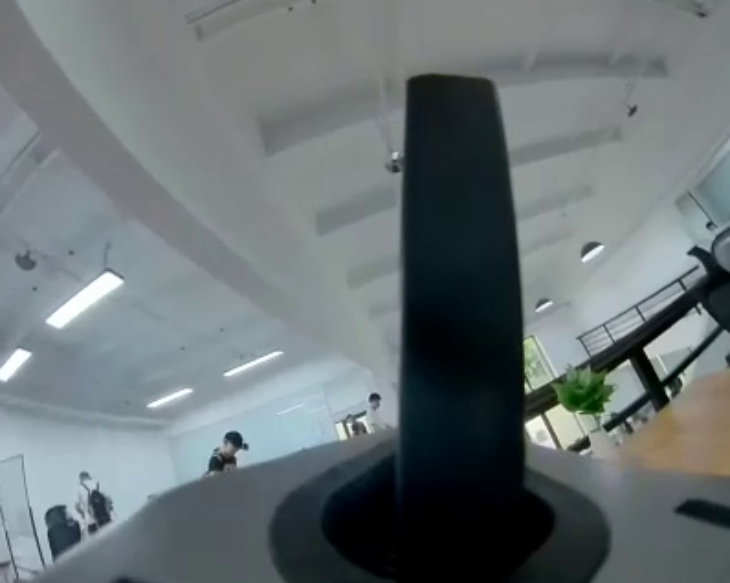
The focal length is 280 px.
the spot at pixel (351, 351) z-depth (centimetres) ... 370.6
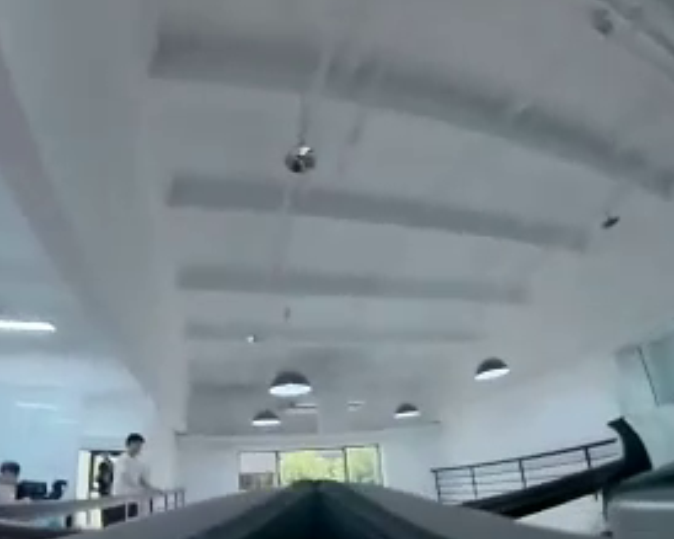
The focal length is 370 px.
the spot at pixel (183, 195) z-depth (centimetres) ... 348.8
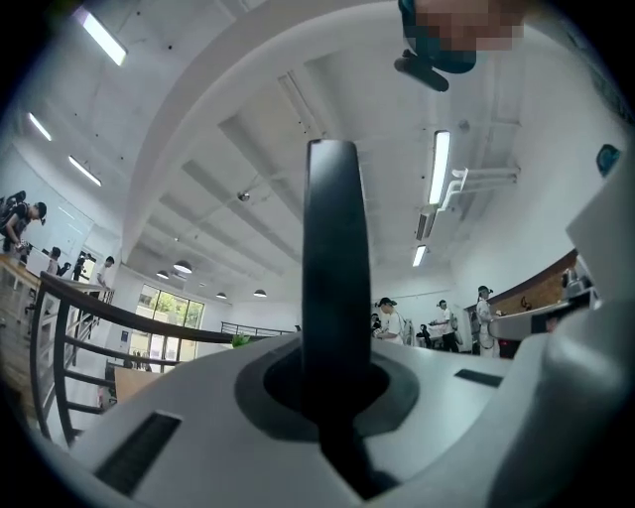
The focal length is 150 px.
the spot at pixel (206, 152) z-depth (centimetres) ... 213.7
